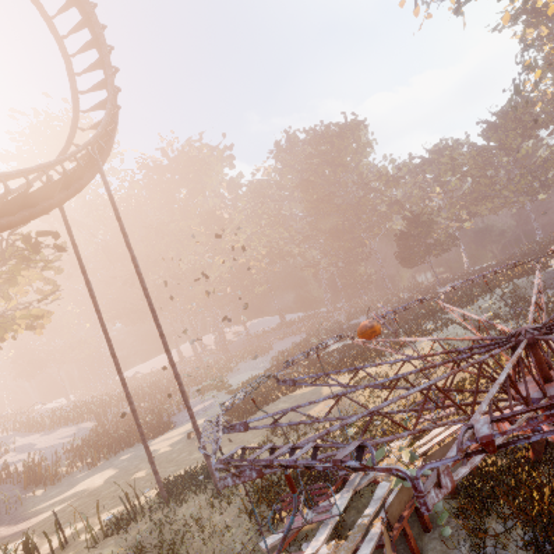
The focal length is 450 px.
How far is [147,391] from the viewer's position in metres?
47.5

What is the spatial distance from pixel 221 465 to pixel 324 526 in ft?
19.3

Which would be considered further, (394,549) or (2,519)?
(2,519)

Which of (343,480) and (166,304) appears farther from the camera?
(166,304)

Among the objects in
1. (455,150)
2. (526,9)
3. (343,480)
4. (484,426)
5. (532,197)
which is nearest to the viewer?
(484,426)

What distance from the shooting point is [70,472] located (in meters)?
27.8

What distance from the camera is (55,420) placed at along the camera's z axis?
4551cm

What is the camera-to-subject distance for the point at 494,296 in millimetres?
29443

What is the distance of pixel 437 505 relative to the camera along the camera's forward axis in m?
8.15

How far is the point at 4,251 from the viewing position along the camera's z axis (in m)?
19.5

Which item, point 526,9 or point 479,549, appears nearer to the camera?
point 479,549

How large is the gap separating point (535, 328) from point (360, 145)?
59.9m

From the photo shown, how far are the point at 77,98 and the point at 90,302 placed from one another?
54.5 m

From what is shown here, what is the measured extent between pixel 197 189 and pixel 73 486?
49332 millimetres

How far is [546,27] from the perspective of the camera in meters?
47.9

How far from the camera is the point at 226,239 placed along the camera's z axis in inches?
2966

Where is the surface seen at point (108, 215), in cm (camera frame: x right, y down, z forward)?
(-2553, -960, 6993)

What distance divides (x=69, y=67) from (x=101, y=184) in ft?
184

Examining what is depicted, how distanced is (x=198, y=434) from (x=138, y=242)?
165ft

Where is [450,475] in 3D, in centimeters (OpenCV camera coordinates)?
(118, 133, 300)

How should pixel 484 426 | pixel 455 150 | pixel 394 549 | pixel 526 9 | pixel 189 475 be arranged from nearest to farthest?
pixel 484 426
pixel 394 549
pixel 189 475
pixel 526 9
pixel 455 150

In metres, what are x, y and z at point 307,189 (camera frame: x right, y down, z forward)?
(4.96, -13.83, 68.68)

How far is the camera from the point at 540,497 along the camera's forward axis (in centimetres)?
812
